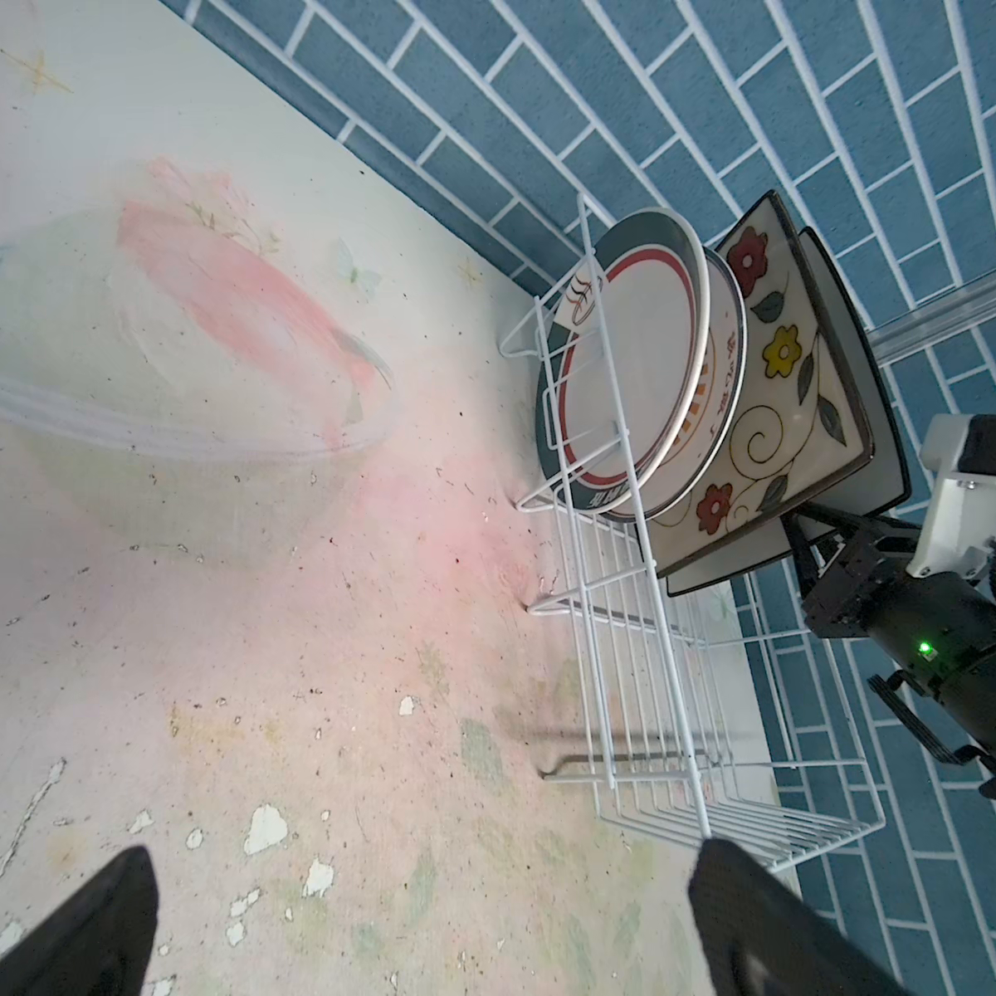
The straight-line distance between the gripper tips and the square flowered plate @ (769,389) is 401mm.
